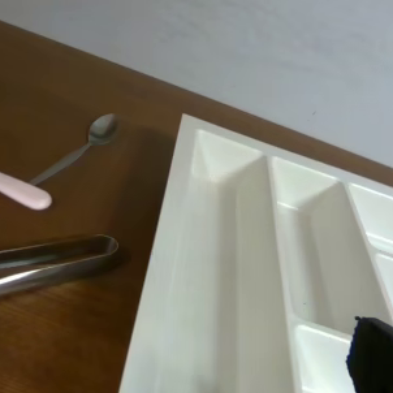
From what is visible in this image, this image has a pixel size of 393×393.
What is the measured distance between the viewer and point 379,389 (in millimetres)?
89

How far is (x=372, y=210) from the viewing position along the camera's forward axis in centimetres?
44.8

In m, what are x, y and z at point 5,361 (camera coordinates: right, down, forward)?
(-0.107, 0.093, 0.228)

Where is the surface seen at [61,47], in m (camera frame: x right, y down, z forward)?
(-0.189, -0.209, 0.573)

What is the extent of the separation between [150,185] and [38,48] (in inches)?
11.50

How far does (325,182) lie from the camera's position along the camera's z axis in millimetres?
437

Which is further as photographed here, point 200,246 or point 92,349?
point 200,246

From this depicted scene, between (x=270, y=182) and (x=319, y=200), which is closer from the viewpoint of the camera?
(x=270, y=182)

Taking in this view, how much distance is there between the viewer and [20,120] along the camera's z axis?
41.0 cm

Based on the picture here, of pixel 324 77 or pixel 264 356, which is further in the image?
pixel 324 77

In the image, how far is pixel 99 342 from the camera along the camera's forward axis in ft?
0.846

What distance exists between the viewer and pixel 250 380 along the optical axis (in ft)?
0.871

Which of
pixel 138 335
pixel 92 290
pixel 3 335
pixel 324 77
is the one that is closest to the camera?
pixel 138 335

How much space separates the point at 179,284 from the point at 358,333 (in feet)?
0.748

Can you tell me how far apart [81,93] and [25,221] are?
0.232m

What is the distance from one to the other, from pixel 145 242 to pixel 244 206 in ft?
0.381

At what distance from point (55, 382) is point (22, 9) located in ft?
1.716

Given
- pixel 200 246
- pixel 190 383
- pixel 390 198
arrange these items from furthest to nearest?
pixel 390 198 > pixel 200 246 > pixel 190 383

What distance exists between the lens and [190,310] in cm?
30.3

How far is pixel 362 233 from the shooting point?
1.233 feet

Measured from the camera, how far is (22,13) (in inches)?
22.41

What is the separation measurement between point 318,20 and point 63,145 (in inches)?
13.85

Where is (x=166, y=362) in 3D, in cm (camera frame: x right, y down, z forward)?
(-2.0, 10.3, 26.2)
